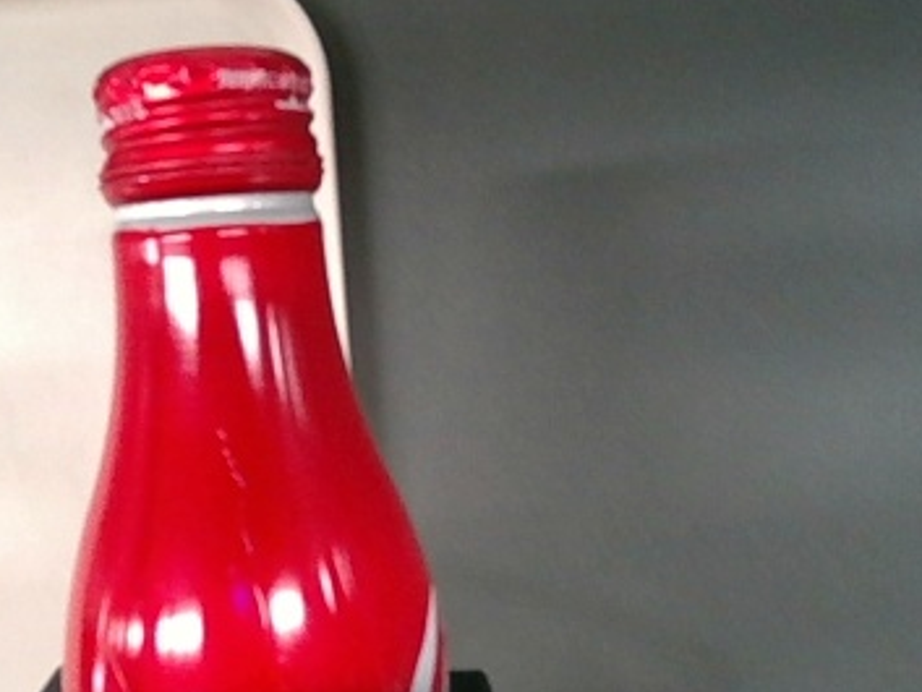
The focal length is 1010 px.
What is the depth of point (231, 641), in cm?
11.5
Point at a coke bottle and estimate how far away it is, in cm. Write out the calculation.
Pixel: (254, 643)
Opposite edges: (87, 522), (408, 522)
Apparent size = 408 - 87 = 321 px
Real size ≈ 4.0 cm
Depth = focal length · real size / apparent size = 1010 · 4.0 / 321 = 12.6 cm
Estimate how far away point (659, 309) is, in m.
0.263
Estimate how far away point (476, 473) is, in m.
0.272
